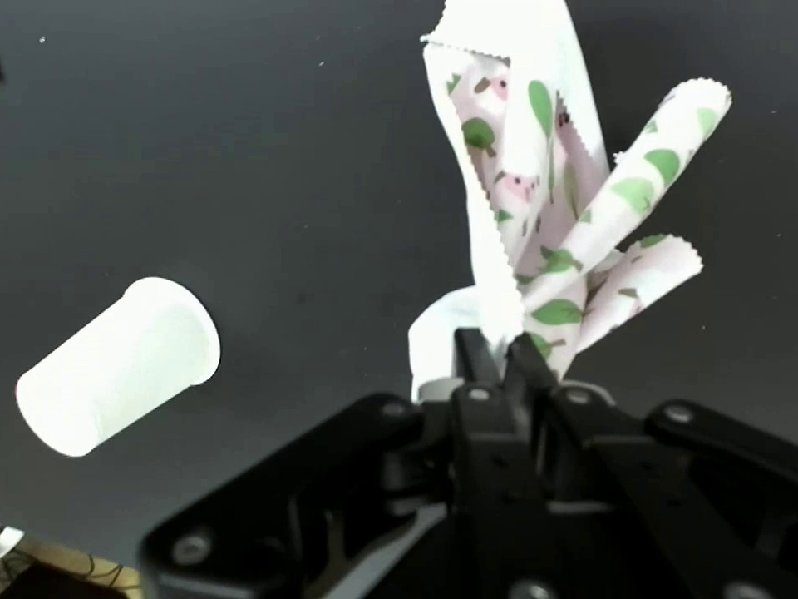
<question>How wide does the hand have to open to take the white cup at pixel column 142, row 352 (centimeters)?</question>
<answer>Maybe 7.1 centimeters.</answer>
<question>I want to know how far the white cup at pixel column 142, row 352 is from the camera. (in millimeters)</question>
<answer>Its depth is about 401 millimeters.</answer>
